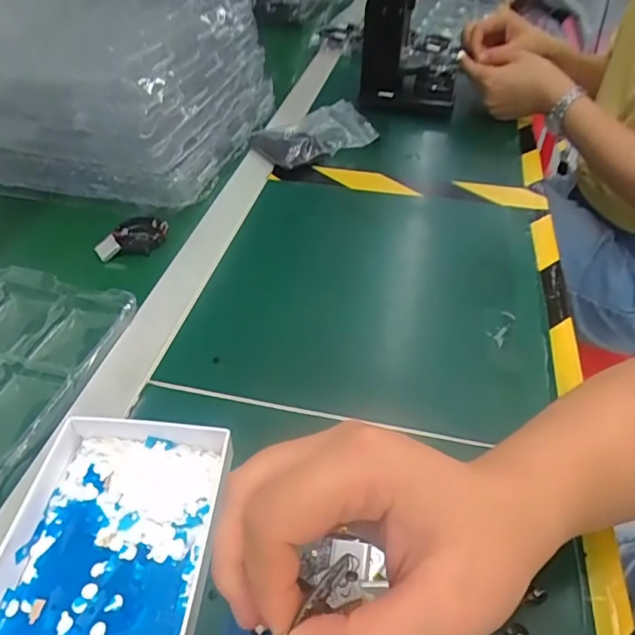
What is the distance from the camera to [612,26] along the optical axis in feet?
4.944

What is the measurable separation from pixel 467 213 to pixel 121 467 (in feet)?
1.342

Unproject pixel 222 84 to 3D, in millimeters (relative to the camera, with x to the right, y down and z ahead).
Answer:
(-113, -276, 600)

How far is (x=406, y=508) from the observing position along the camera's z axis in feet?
0.517

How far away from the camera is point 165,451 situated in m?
0.305

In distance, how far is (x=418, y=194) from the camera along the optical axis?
1.784 ft

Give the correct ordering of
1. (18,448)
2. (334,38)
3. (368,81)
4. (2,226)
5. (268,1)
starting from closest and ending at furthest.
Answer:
(18,448) < (2,226) < (368,81) < (334,38) < (268,1)

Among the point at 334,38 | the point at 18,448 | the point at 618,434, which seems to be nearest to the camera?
the point at 618,434

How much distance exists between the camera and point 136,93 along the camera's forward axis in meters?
0.458

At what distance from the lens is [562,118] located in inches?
24.31

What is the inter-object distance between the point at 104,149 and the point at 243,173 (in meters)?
0.146

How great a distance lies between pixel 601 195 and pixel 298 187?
0.434 m

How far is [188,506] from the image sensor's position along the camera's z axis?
28.3cm

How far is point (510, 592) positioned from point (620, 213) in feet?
2.266

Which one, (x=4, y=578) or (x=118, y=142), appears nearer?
(x=4, y=578)

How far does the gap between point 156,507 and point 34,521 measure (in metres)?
0.063

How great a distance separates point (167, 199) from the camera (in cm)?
51.0

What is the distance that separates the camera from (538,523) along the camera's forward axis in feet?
0.630

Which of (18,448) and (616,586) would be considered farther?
(18,448)

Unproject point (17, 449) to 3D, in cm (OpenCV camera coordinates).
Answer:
(-18.6, 8.2, 31.5)

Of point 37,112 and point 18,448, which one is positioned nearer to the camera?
point 18,448

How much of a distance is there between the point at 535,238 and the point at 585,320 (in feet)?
0.996

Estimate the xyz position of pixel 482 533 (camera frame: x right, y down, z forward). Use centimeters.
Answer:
(5.3, 7.0, 16.5)
